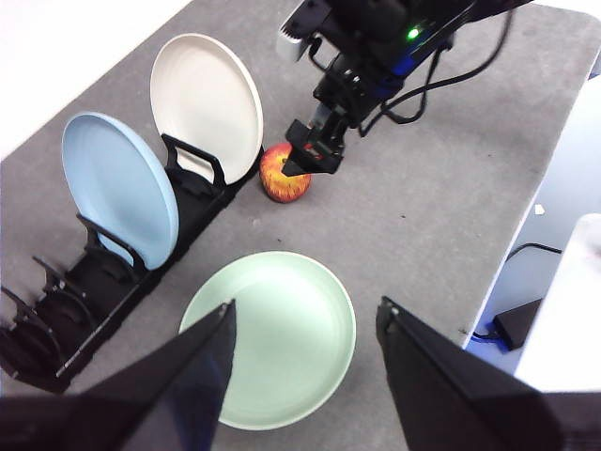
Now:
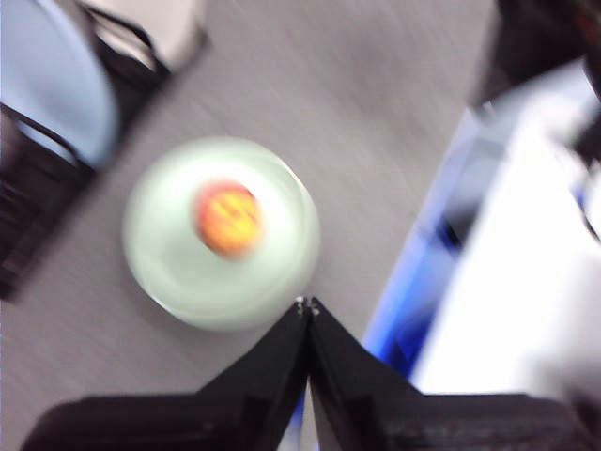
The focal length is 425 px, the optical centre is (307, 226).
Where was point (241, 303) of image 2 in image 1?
[279, 410]
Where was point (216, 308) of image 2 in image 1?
[254, 414]
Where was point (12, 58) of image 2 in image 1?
[89, 174]
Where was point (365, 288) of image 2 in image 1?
hidden
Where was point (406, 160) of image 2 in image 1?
[444, 265]
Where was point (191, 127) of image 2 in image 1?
[239, 231]
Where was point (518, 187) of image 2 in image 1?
[563, 295]
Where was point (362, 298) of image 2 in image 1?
hidden
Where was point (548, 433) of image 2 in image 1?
on the gripper
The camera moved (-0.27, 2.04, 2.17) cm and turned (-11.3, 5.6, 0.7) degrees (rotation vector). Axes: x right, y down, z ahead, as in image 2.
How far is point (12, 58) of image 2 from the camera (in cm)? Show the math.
Same point in image 1: (89, 174)
Lens distortion: small
Without the rotation = (89, 174) rotated by (11.3, -5.6, -0.7) degrees = (20, 83)
Disparity in y = 83 − 58 = 25 px
Pixels from centre = 83 − 226 = -143 px
Depth = (focal length × move down − pixels from centre × move ahead) ÷ disparity = (425 × 2.04 − (-143) × 2.17) ÷ 25 = (867 − (-310.31)) ÷ 25 = 1177.31 ÷ 25 = 47.1 cm
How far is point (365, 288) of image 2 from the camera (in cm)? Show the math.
Same point in image 1: hidden, so can't triangulate
Depth by eye ≈ 45.1 cm
